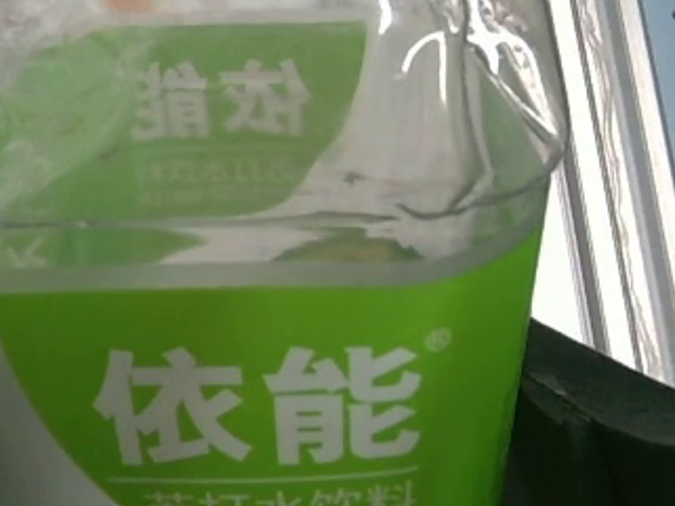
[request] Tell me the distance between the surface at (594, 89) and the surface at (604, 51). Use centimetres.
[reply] Estimated: 1.8 cm.
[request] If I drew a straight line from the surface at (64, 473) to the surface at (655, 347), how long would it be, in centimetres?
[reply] Approximately 32.9 cm.
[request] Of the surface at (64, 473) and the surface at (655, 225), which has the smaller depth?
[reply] Pretty sure it's the surface at (64, 473).
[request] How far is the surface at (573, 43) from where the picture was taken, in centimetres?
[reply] 36.9 cm, roughly.
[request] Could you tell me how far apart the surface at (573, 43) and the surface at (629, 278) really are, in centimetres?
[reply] Roughly 10.5 cm in a straight line.
